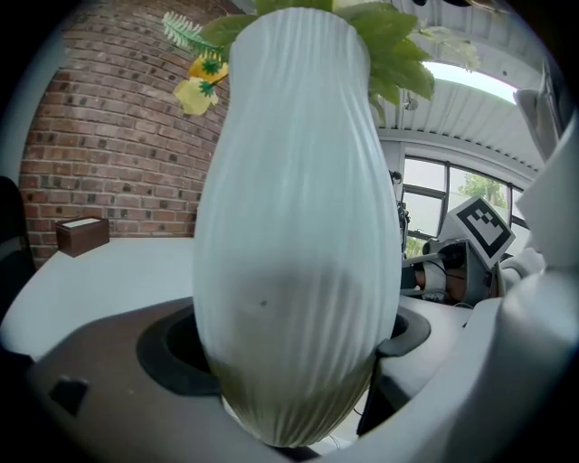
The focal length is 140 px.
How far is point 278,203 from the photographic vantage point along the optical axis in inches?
2.19

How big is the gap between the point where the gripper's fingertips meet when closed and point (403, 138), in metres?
3.117

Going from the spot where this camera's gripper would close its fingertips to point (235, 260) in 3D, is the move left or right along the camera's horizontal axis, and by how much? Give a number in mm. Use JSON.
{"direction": "left", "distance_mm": 31}

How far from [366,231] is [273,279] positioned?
1.79 inches

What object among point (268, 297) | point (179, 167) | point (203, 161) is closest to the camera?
point (268, 297)

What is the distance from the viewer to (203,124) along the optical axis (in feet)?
1.864

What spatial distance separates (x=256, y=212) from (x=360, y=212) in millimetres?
45

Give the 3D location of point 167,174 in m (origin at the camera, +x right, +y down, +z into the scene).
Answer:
(-0.613, -0.276, 0.517)

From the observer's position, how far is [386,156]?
6.655 ft

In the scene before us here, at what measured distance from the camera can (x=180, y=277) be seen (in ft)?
1.097

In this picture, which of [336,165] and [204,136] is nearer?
[336,165]

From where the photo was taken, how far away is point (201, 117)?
544 mm

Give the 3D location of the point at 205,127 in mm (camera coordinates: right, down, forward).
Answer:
(-478, -577, 589)

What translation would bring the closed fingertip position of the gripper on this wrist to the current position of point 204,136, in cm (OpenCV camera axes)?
(-49.0, -58.3, 49.3)

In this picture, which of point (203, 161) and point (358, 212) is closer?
point (358, 212)

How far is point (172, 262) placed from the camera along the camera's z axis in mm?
388

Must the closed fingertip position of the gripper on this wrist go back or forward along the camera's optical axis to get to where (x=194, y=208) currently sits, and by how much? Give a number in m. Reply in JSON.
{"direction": "forward", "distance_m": 0.567}

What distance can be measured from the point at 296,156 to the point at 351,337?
0.089 metres

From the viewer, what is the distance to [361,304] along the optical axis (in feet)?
0.178

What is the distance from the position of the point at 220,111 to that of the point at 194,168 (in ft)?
1.282

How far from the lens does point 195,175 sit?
0.637 m

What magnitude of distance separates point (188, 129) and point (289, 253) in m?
0.893

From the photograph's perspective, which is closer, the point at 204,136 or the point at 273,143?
the point at 273,143

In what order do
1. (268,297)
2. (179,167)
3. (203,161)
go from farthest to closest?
1. (203,161)
2. (179,167)
3. (268,297)

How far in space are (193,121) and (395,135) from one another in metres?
3.032

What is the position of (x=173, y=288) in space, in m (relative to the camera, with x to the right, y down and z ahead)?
(-0.313, 0.155, 0.281)

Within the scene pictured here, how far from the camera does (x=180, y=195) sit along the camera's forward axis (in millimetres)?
599
